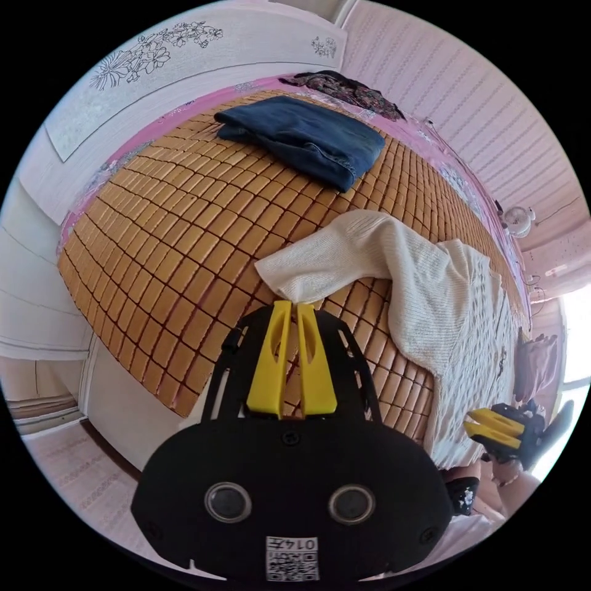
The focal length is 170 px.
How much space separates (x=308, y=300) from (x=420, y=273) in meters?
0.199

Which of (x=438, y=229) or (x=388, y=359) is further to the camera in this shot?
(x=438, y=229)

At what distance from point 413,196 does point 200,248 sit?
446 millimetres

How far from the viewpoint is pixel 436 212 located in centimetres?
32.0

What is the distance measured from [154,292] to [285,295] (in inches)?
6.47

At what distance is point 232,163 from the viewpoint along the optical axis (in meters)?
0.227

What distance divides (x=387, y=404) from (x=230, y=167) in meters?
0.436

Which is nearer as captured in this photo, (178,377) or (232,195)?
(178,377)

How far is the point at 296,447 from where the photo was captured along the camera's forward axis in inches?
1.66

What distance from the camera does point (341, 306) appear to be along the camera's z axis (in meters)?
0.210

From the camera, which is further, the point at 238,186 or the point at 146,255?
the point at 238,186

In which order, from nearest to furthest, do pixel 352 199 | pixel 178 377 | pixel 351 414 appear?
1. pixel 351 414
2. pixel 178 377
3. pixel 352 199

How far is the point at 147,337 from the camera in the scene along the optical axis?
156 millimetres

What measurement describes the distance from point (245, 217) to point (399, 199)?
0.310 meters

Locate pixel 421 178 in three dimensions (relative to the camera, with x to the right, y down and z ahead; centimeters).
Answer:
(35.8, -35.7, 34.9)

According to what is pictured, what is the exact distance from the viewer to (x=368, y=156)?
25.8 centimetres

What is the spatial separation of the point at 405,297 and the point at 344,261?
0.335 ft

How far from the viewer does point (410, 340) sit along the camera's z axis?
0.214 m

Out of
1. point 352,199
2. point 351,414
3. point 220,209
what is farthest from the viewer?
point 352,199

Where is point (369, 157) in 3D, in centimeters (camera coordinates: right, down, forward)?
(14.4, -29.0, 26.1)

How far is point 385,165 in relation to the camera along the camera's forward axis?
316 mm

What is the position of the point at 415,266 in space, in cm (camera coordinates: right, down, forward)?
(18.6, -5.5, 23.7)

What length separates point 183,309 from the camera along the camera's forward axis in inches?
6.79
